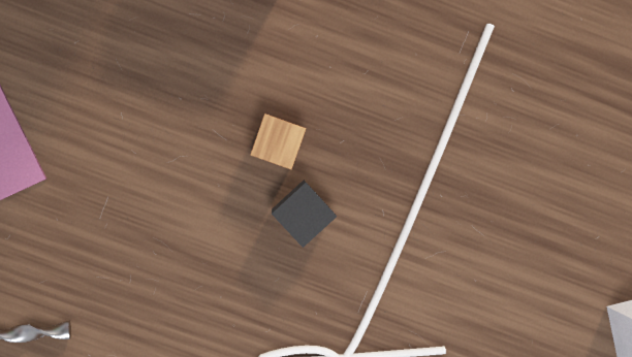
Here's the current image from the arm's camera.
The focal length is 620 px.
Q: distance camera the block near (x=303, y=214)
(Unit: cm)
A: around 38.8 centimeters
Q: Find the depth of the spot at pixel (x=74, y=29). (Unit: cm)
A: around 40.1 centimeters
Q: i need the depth for the spot at pixel (x=30, y=286)
(Unit: cm)
A: around 40.9 centimeters
Q: Depth estimate for the spot at pixel (x=182, y=250), please. (Unit: cm)
A: around 41.4 centimeters
Q: I want to know how far the spot at pixel (x=137, y=133) is from the camera. (Unit: cm)
A: around 40.7 centimeters
Q: Let me know the depth of the spot at pixel (x=468, y=54). (Unit: cm)
A: around 41.8 centimeters
Q: How far from the camera would you say the spot at pixel (x=181, y=19) is in cm?
A: around 40.5 centimeters
